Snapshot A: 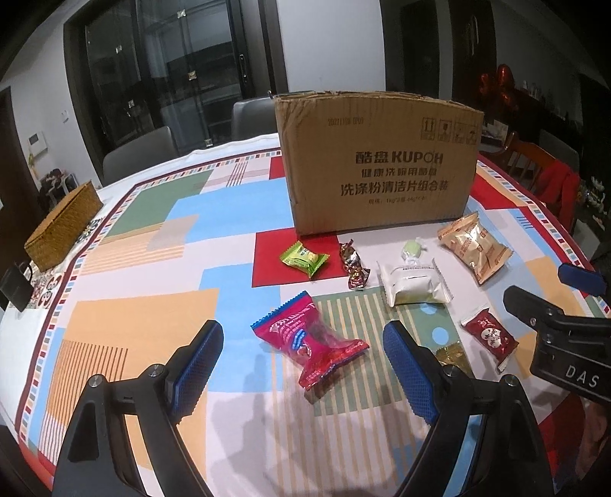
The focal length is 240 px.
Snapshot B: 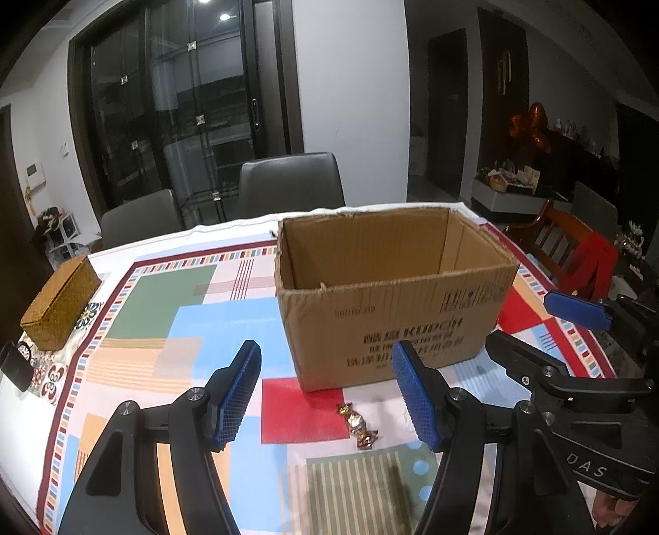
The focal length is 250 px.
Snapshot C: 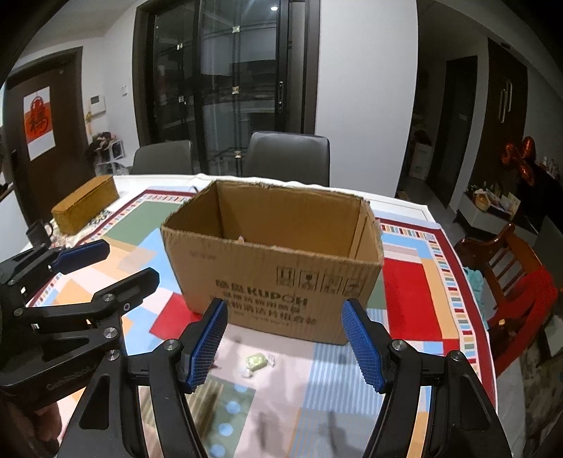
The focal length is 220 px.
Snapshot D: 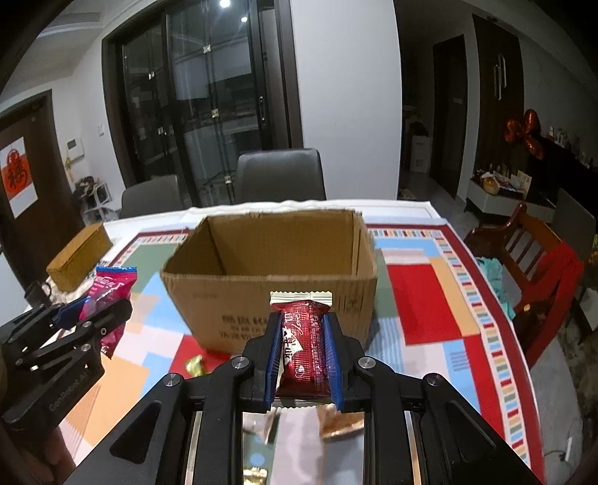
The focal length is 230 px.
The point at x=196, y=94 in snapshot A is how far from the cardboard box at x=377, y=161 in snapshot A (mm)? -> 1532
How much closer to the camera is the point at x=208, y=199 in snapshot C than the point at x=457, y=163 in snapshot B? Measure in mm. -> 2108
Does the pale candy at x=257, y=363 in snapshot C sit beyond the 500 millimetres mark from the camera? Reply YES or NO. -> NO.
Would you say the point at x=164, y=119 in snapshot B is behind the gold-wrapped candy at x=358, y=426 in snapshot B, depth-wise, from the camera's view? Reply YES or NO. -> YES.
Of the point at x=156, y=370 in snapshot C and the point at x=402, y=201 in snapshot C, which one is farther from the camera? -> point at x=402, y=201 in snapshot C
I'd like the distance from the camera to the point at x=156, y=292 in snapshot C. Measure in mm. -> 322
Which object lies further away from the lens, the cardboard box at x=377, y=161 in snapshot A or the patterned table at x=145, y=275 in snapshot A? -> patterned table
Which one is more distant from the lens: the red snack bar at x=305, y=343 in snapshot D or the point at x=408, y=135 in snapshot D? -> point at x=408, y=135 in snapshot D
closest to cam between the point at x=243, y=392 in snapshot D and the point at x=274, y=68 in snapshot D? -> point at x=243, y=392 in snapshot D
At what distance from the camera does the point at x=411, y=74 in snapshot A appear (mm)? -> 2251
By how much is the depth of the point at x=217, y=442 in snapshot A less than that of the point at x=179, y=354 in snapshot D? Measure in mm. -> 178
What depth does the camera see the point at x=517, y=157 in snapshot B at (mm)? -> 1874
